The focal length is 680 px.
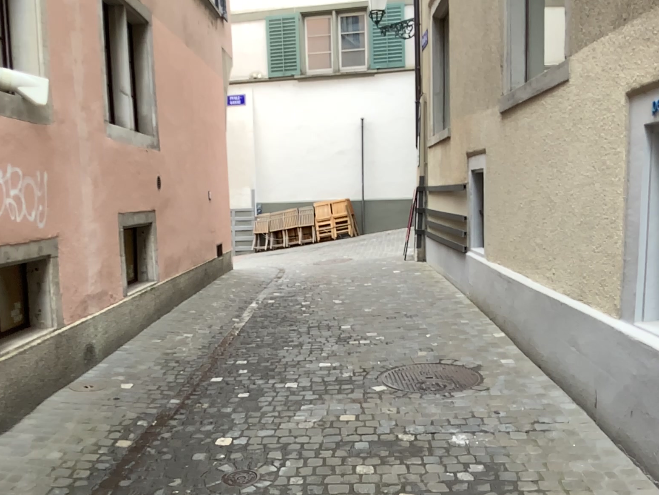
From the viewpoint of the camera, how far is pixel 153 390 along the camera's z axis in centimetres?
479

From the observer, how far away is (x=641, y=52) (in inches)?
134

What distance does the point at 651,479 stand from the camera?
3136mm

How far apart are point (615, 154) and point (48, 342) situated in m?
3.67

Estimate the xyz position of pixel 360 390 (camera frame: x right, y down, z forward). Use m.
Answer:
(0.21, 0.98, 4.62)

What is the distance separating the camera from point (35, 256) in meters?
4.32

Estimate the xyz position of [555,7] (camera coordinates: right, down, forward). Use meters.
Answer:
(1.50, -1.60, 4.63)

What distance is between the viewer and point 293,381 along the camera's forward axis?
4.92 meters

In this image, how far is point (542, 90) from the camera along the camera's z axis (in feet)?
16.0

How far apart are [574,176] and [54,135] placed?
3.56m

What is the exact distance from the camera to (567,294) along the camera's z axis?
4.43 metres

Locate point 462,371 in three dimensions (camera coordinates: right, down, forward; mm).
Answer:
(958, 892, 4900)

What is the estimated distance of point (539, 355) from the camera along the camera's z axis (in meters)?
4.87

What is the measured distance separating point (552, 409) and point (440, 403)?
0.66 m

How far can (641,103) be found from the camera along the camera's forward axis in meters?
3.34

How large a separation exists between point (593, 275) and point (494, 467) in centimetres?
135

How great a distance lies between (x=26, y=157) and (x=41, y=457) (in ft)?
6.25
